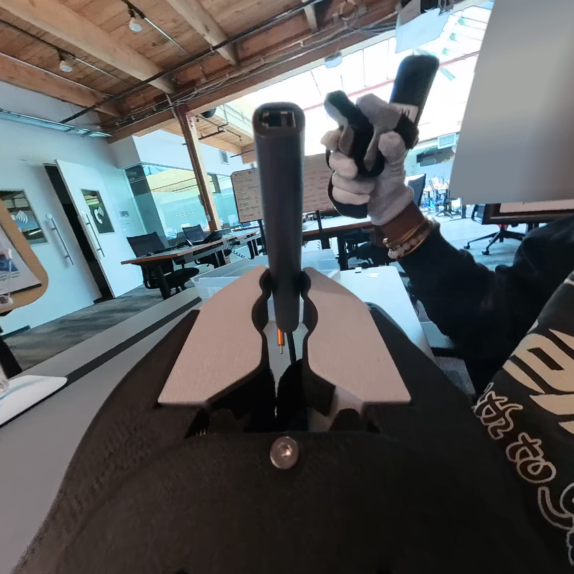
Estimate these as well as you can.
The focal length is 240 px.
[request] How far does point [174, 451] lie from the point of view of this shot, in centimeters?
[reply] 5 cm.
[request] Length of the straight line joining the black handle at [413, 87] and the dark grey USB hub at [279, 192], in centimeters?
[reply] 33 cm.
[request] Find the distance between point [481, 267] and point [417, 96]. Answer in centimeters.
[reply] 24 cm.
